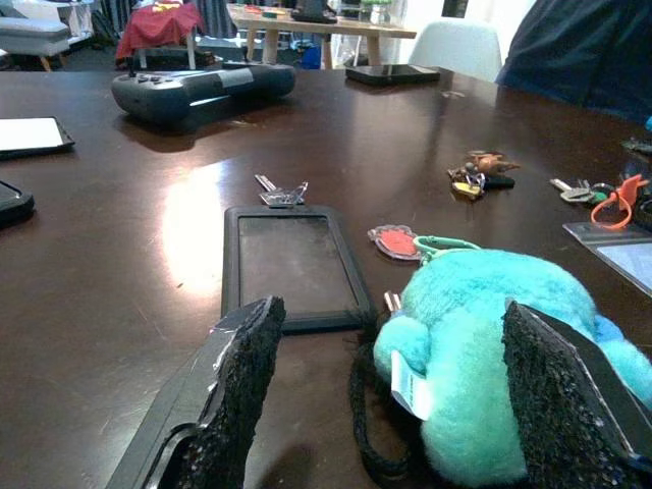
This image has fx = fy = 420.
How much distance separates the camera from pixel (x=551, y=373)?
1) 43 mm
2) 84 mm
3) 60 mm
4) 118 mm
2
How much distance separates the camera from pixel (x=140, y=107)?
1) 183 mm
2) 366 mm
2
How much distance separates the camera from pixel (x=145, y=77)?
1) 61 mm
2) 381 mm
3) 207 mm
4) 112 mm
2
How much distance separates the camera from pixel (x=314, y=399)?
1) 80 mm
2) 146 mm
2
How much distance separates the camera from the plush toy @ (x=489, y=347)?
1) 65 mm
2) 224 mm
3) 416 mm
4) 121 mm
4
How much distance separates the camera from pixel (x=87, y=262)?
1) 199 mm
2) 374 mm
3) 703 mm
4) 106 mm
1
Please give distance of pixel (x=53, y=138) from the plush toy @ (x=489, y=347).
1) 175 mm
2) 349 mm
2
